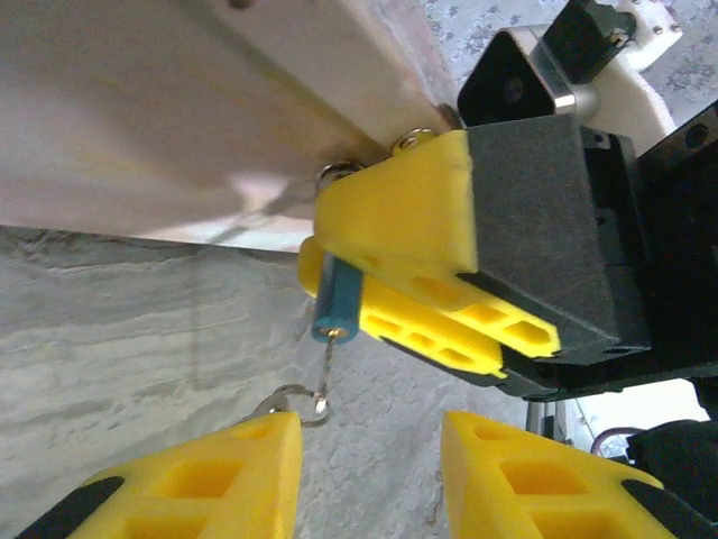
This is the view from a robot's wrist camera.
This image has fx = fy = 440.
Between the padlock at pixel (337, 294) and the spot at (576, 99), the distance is 113 mm.
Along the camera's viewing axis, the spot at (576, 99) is 151 mm out.
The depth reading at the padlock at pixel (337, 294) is 103 mm.
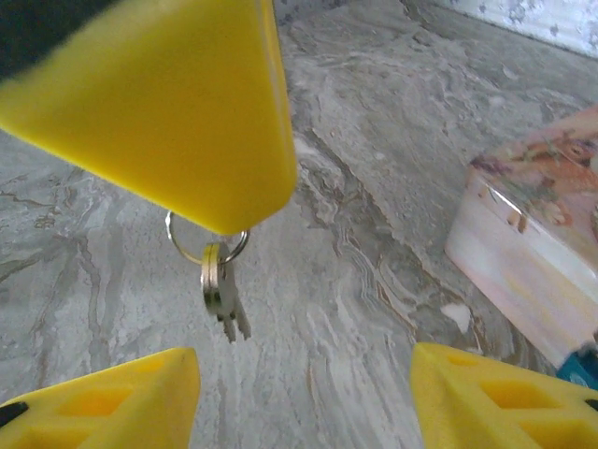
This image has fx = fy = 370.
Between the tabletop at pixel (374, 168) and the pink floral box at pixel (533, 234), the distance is 181 mm.
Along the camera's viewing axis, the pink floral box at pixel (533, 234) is 198 mm out.
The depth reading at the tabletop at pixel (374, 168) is 359 mm.
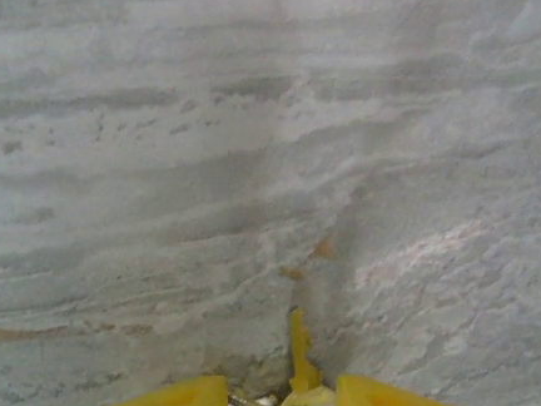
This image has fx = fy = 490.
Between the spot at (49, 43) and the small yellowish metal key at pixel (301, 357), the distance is 74 mm.
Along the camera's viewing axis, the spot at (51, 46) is 80 mm out.
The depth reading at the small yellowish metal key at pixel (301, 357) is 100 mm.
